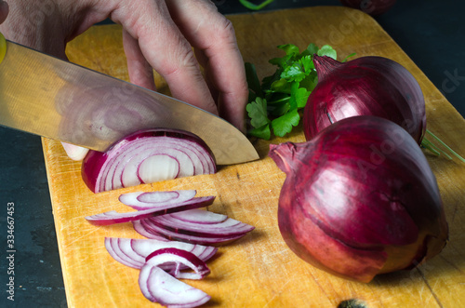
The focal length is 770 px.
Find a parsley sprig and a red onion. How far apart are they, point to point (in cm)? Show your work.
Parsley sprig: at (283, 90), depth ≈ 48.6 cm
Red onion: at (360, 200), depth ≈ 36.5 cm
Offset across the image ≈ 6.8 cm
Depth offset = 48.6 - 36.5 = 12.1 cm
Straight-line distance = √(offset across the image² + depth offset²) = √(6.8² + 12.1²) = 13.9 cm
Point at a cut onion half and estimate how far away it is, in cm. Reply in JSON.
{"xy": [147, 160], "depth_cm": 44.8}
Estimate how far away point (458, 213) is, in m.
0.43
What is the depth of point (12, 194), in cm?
48.1
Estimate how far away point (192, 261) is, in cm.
39.8
